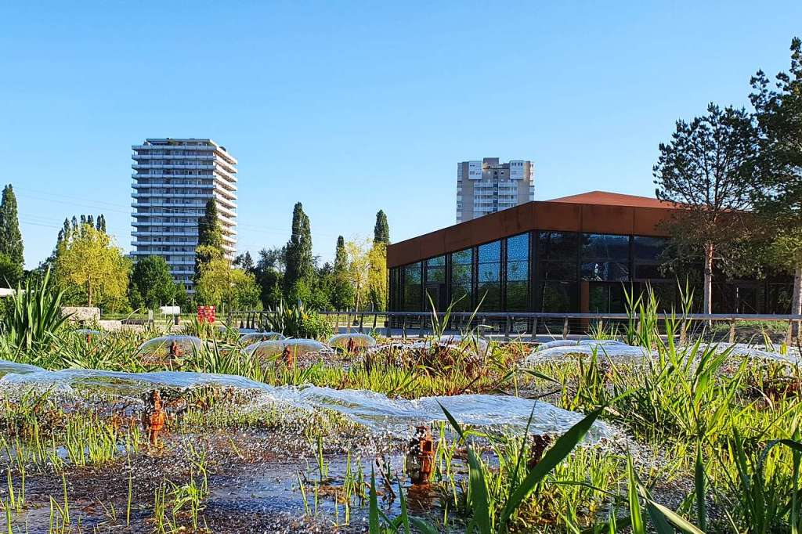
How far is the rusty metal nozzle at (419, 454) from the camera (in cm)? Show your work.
Edge pixels: (422, 425), (418, 484)
Physical span: about 27.0 cm
Span in the image = sqrt((422 - 418)^2 + (484 - 425)^2) = 59 px
Focal length: about 640 px
Distance from the camera = focal length * physical span / span in the image = 640 * 27.0 / 59 = 292.9 cm
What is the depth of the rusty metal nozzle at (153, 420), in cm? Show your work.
Edge pixels: (160, 390), (150, 443)
Physical span: about 30.4 cm
Span in the image = sqrt((160 - 150)^2 + (443 - 390)^2) = 54 px
Distance from the camera = focal length * physical span / span in the image = 640 * 30.4 / 54 = 360.3 cm
